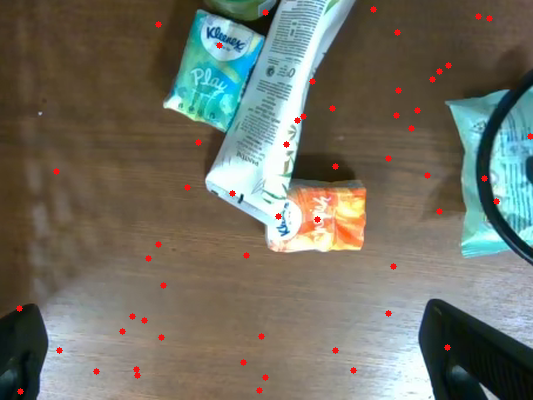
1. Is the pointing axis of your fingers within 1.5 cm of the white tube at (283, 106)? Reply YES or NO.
NO
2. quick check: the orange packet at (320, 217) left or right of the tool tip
right
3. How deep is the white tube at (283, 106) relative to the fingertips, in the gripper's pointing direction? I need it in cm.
18.2 cm
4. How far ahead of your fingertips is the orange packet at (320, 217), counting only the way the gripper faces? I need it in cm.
18.1 cm
